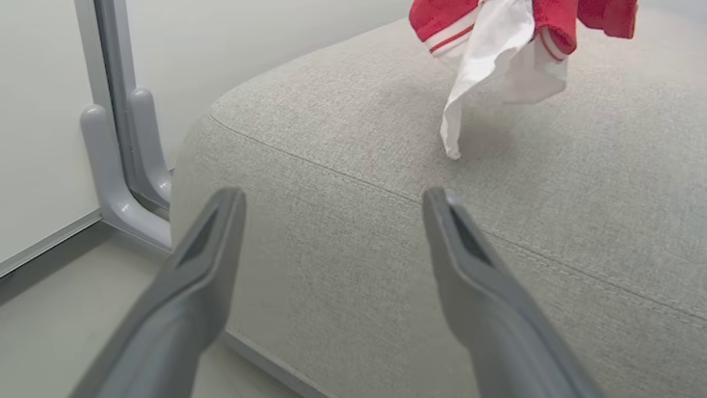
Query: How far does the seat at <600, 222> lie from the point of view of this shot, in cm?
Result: I'd say 31.3 centimetres.
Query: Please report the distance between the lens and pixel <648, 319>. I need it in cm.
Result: Somewhere near 27.9 centimetres.
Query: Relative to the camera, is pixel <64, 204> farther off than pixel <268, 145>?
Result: Yes.
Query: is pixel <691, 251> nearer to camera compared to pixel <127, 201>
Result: Yes.
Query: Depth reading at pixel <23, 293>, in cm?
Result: 66.8 centimetres, roughly.
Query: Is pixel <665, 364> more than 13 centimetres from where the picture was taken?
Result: Yes.
